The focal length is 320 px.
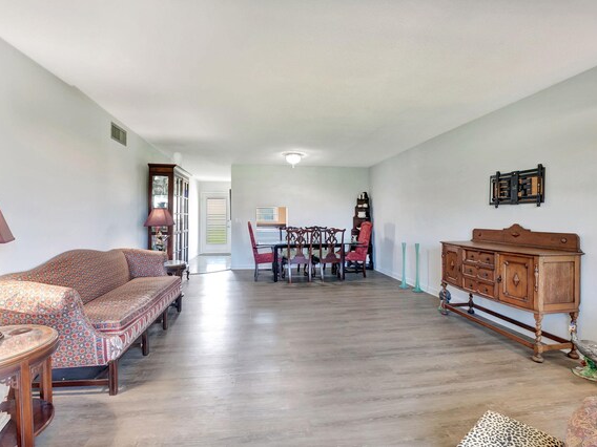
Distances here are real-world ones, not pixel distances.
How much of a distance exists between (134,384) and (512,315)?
3707 millimetres

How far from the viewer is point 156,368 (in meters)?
2.62

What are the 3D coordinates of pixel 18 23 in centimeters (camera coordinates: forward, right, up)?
(209, -182, 131)

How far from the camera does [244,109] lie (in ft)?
11.8

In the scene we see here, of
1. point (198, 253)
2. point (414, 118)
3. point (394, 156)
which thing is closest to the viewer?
point (414, 118)

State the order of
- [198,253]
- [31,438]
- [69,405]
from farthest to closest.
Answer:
[198,253] → [69,405] → [31,438]

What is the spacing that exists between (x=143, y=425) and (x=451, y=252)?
11.4ft

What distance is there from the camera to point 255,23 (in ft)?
6.84

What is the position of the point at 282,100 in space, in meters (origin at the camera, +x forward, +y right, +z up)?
(3.33, -0.17, 1.29)

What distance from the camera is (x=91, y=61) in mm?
2554

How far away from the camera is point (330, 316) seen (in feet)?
12.9

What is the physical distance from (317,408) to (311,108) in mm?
2899

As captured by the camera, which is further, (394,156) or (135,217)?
(394,156)

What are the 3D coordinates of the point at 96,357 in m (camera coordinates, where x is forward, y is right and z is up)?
(2.19, -1.38, -0.92)

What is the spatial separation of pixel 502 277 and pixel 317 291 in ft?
9.16

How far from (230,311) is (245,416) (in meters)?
2.17

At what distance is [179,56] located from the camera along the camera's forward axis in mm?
2460

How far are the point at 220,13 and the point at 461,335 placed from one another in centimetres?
357

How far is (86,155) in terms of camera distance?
132 inches

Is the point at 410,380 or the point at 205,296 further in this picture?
the point at 205,296

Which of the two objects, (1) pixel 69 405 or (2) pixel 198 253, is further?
(2) pixel 198 253

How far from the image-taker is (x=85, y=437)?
184 centimetres

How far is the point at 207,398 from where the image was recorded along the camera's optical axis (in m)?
2.22
